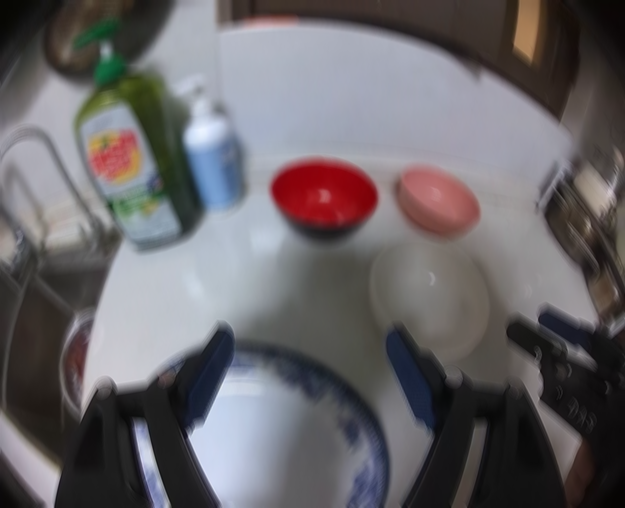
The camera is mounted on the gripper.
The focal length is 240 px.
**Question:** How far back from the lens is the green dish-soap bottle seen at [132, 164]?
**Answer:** Depth: 16.6 cm.

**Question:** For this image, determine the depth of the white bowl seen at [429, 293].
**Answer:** That's 24.2 cm.

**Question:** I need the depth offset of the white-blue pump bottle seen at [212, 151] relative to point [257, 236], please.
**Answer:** Around -5.8 cm, I think.

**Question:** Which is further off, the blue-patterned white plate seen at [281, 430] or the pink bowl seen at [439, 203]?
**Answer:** The pink bowl sits farther back.

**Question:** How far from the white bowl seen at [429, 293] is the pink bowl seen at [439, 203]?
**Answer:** They're about 15.5 cm apart.

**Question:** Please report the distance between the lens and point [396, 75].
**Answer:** Estimated at 21.7 cm.

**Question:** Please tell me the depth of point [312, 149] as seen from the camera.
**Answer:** 30.6 cm or so.

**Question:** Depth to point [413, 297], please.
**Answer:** Estimated at 23.8 cm.

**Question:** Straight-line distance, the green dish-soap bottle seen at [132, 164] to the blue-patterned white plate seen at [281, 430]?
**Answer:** Somewhere around 26.7 cm.

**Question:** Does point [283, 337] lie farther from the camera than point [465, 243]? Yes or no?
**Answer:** no

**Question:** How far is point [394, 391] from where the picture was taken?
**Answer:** The camera is 18.0 cm from point [394, 391].

